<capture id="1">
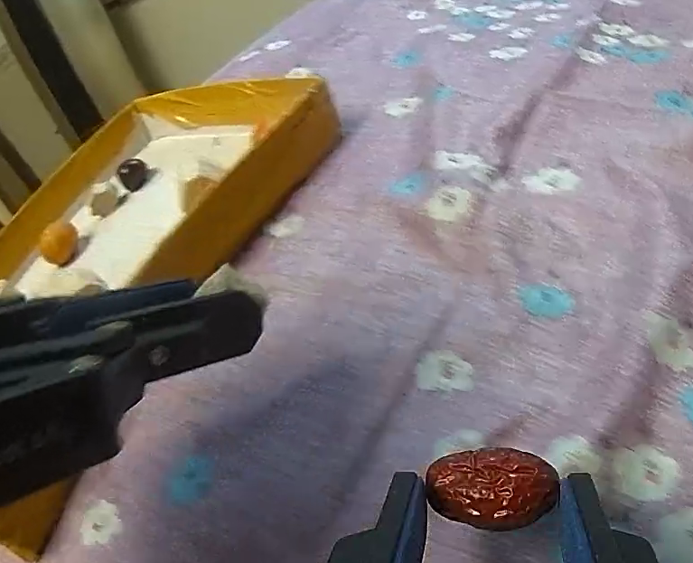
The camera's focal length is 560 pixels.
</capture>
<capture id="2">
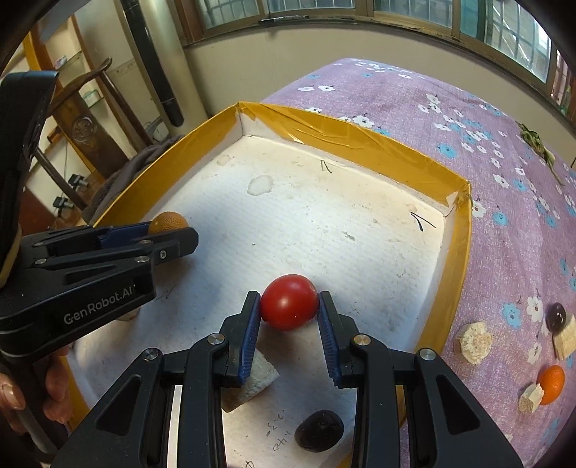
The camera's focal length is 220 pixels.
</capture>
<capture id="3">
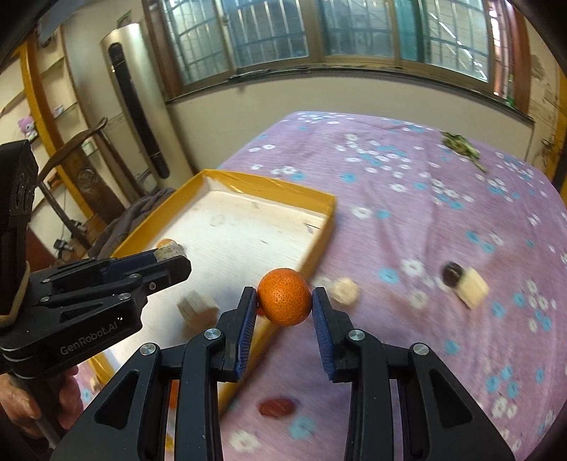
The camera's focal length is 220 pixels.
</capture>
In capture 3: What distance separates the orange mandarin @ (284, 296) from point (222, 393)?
0.10 m
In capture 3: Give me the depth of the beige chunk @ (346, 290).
0.19 m
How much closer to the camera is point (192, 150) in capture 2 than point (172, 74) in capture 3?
1.15 m
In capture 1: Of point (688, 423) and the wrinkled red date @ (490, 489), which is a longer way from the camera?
point (688, 423)
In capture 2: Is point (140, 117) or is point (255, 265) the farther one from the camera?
point (140, 117)
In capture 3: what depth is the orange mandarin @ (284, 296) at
0.11 m
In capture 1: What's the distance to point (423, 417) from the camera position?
0.18 m
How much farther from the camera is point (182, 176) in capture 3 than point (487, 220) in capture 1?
1.57 m
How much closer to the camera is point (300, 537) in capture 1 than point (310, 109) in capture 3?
0.99 m
